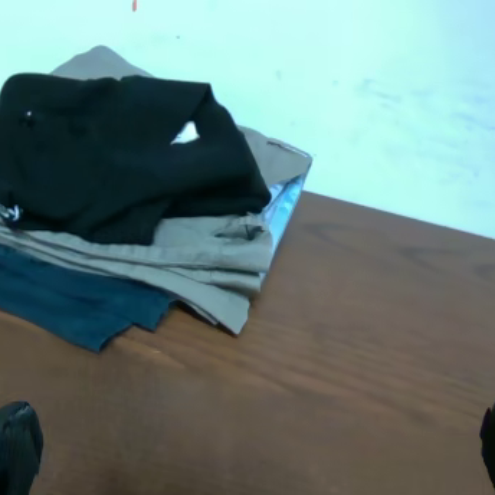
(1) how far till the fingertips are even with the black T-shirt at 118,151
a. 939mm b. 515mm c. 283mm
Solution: c. 283mm
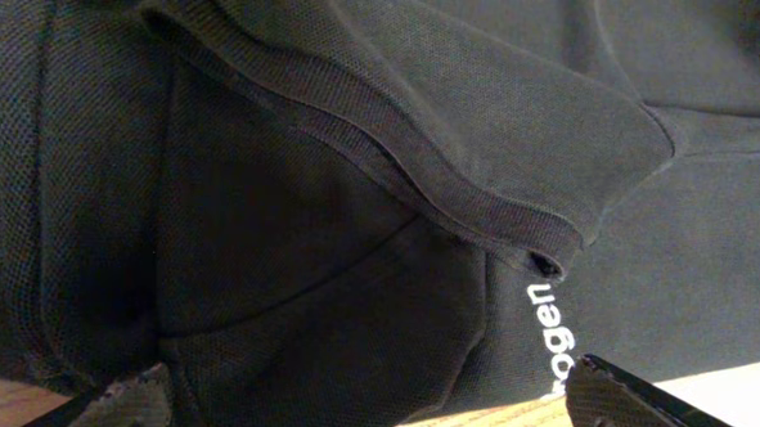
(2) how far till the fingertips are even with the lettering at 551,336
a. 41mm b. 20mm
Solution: a. 41mm
